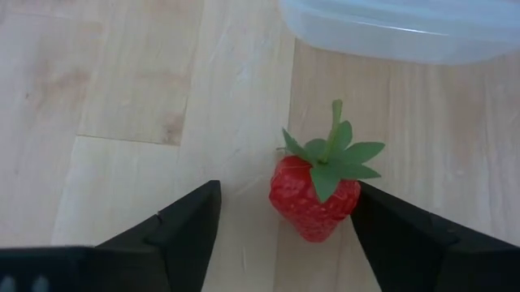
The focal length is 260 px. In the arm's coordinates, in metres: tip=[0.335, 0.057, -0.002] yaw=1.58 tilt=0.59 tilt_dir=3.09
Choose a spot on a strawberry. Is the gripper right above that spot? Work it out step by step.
Strawberry: at (318, 191)
Spot straight below the gripper: (286, 194)
Offset right in the picture ~ 0.006 m
Offset up in the picture ~ -0.001 m
Picture right, in the arm's axes = (cos(yaw), sin(yaw)) = (cos(1.58), sin(1.58)) = (-0.009, 1.000)
Picture up, in the arm's axes = (-sin(yaw), cos(yaw)) = (-1.000, -0.009)
Move = offset right * picture right + offset up * picture up = 0.006 * (-0.009, 1.000) + (-0.001) * (-1.000, -0.009) = (0.001, 0.006) m
New position = tip + move = (0.335, 0.057) + (0.001, 0.006) = (0.336, 0.063) m
Distance to move = sqrt(0.001**2 + 0.006**2) = 0.006 m
Lined up (within 0.02 m)? 0.006 < 0.02, so yes
